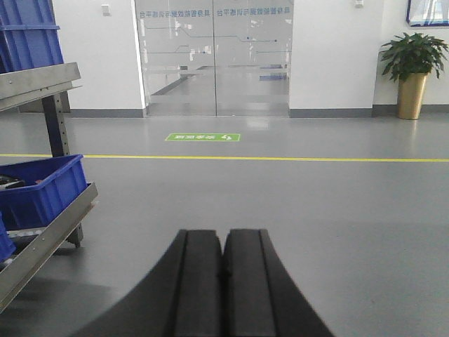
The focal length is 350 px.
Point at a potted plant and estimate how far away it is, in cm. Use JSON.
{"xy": [415, 54], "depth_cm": 350.2}
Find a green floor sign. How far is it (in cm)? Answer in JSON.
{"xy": [177, 137], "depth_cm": 339.0}
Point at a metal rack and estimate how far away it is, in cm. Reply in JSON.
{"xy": [45, 84], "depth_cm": 123.9}
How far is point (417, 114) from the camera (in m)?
3.805
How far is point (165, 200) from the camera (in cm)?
214.2
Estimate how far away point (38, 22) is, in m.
1.268
